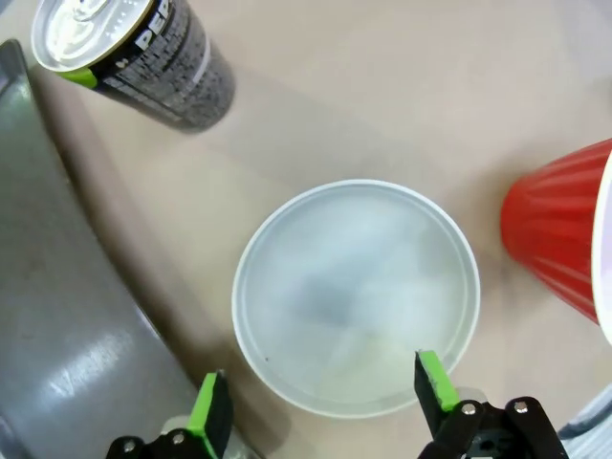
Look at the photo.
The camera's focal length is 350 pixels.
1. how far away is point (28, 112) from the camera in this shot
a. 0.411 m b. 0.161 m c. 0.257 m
b
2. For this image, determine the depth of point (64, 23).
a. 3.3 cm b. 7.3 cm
b
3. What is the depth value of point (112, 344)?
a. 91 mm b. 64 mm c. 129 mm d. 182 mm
d
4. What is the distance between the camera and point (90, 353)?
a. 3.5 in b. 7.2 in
b
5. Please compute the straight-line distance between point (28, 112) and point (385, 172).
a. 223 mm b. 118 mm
a
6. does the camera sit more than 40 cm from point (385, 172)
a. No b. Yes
a
